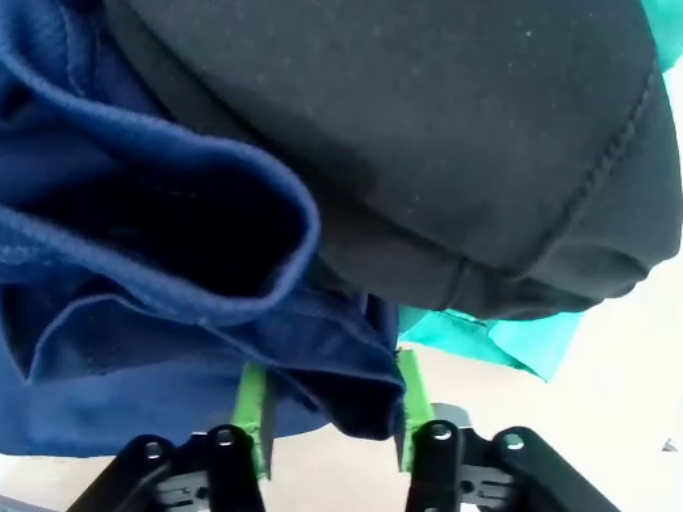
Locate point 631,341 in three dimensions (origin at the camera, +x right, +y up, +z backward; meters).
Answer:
(0.179, -0.054, -0.255)

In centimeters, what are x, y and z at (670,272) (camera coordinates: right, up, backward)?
(20.7, -1.1, -25.1)

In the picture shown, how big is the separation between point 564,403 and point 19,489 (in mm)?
319

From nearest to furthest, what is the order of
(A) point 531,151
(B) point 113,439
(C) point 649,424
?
(A) point 531,151 < (B) point 113,439 < (C) point 649,424

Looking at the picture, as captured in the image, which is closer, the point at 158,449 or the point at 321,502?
the point at 158,449

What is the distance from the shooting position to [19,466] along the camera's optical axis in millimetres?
196

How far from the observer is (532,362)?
7.75 inches

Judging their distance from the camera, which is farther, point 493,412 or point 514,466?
point 493,412

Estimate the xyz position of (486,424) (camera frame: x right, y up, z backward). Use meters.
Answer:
(0.079, -0.093, -0.243)

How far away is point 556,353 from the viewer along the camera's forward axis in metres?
0.21

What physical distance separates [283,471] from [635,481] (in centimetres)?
27.4

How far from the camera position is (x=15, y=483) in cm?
19.8

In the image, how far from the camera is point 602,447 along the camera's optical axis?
272mm

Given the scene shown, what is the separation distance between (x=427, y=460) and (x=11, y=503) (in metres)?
0.25

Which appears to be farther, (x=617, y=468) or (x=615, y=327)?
(x=617, y=468)

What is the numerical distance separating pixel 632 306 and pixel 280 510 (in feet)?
0.77

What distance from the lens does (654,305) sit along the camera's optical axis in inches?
9.97

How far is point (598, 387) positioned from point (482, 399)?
0.280ft

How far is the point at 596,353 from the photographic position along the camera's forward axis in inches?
9.83

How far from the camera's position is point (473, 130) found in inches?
3.25

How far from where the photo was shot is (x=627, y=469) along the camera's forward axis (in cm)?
28.6

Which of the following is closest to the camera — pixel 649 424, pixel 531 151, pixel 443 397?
pixel 531 151

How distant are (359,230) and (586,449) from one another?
26.8cm
